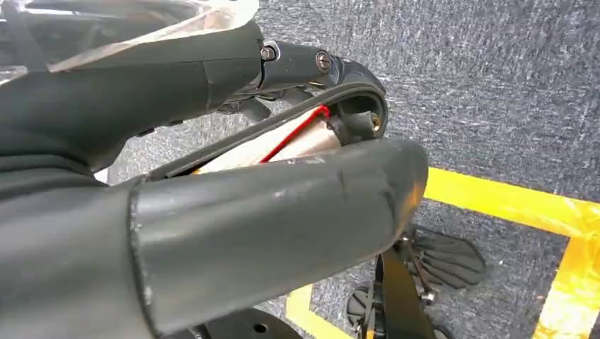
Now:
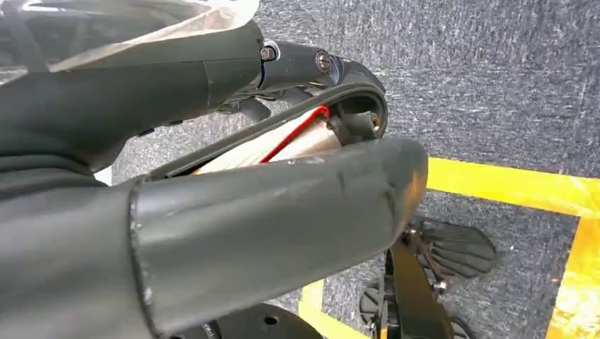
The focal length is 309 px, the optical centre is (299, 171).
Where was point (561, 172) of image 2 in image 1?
[555, 192]
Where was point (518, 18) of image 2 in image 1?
[527, 36]
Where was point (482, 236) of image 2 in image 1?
[472, 249]
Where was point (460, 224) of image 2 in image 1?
[452, 235]
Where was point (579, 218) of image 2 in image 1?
[569, 239]
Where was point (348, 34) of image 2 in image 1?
[356, 37]
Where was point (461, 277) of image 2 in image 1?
[449, 288]
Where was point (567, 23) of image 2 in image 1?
[574, 45]
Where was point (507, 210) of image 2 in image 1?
[500, 225]
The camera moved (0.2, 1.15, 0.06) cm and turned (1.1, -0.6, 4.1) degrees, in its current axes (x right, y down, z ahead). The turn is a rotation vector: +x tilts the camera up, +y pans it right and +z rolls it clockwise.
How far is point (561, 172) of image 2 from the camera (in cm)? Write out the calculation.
Same point in image 1: (555, 192)
Lens distortion: small
With the camera's turn undone = (555, 192) rotated by (-1.1, 0.6, -4.1) degrees = (562, 180)
Disparity in y = 180 − 172 = 8 px, too small to triangulate
Estimated depth ≈ 45.5 cm
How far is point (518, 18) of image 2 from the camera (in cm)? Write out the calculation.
Same point in image 1: (527, 36)
Lens distortion: small
With the camera's turn undone = (527, 36) rotated by (-1.1, 0.6, -4.1) degrees = (520, 26)
Disparity in y = 26 − 18 = 8 px, too small to triangulate
Estimated depth ≈ 46.9 cm
